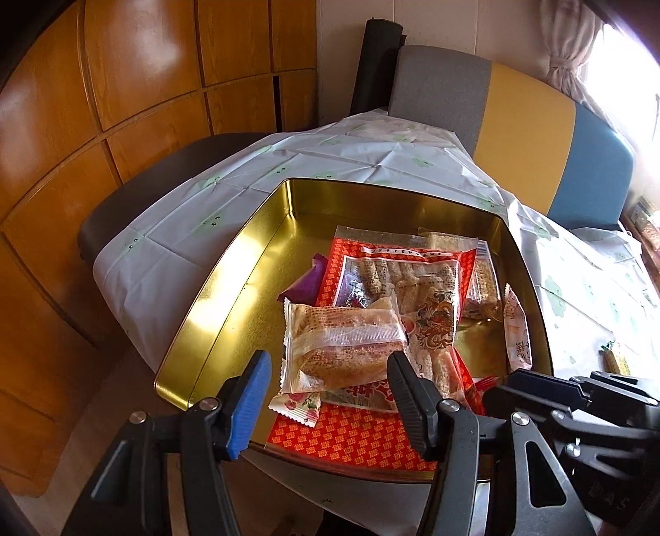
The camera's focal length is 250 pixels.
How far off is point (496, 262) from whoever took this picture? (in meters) 0.253 m
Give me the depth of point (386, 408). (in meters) 0.155 m
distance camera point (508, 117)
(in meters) 0.590 m
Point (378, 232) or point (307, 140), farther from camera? point (307, 140)
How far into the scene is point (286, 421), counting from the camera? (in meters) 0.155 m
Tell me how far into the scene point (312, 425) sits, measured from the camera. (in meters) 0.154 m
